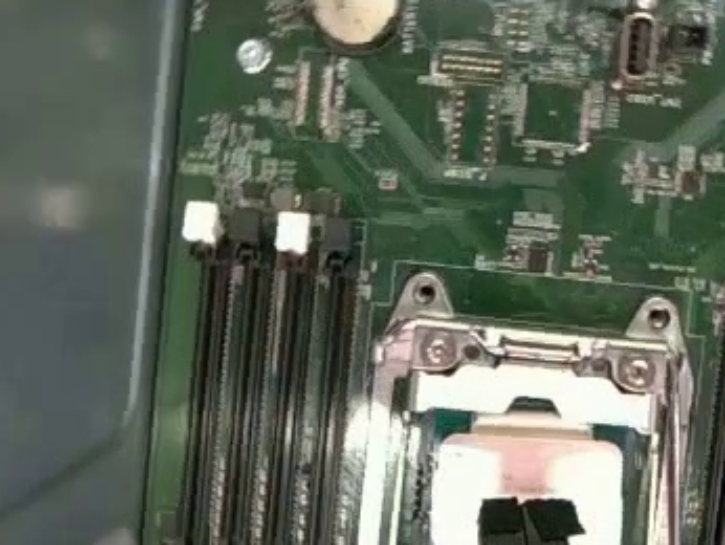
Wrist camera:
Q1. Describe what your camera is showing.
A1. A green circuit board with a round coin battery at the top, a row of dark memory slots with black and white latches on the left, and a metal-framed processor socket at the lower right, beside a plain grey area.

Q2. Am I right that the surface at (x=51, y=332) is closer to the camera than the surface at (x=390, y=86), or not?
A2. yep

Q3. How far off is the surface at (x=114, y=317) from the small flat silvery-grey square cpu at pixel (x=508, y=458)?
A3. 91 millimetres

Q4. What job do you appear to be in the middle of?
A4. I seem to be working on a computer motherboard, around its processor socket.

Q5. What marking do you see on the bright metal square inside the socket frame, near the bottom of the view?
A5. Black patches

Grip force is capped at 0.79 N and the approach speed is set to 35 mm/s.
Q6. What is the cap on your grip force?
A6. 0.79 N

